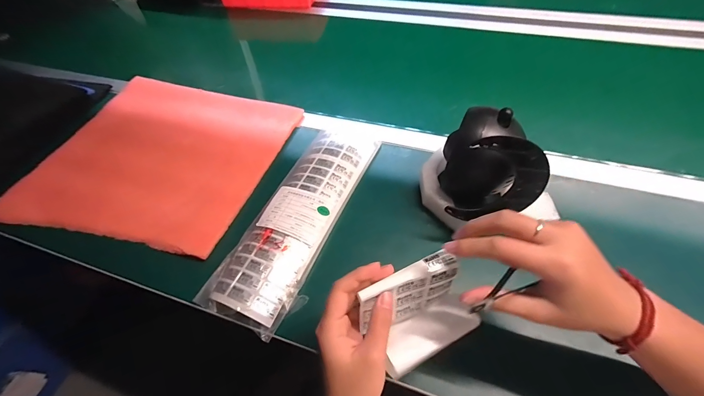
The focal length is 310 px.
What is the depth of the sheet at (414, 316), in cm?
29.2
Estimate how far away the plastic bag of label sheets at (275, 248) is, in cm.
45.4
